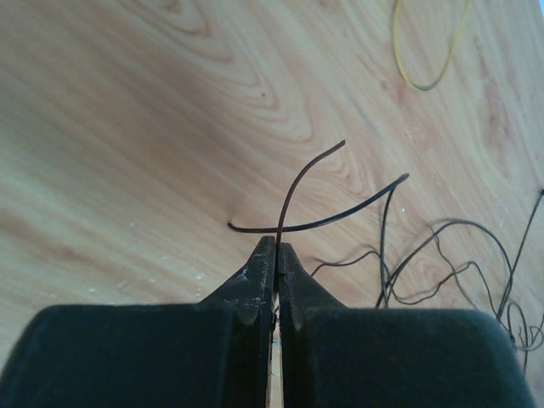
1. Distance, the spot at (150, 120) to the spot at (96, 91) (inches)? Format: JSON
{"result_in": 1.0}
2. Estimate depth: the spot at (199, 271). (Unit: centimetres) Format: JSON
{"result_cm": 18.3}
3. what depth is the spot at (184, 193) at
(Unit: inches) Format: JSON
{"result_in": 6.8}
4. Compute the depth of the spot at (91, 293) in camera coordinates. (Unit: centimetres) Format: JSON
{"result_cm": 15.3}
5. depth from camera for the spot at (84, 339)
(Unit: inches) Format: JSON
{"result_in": 1.2}
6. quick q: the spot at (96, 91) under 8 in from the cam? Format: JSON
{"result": true}
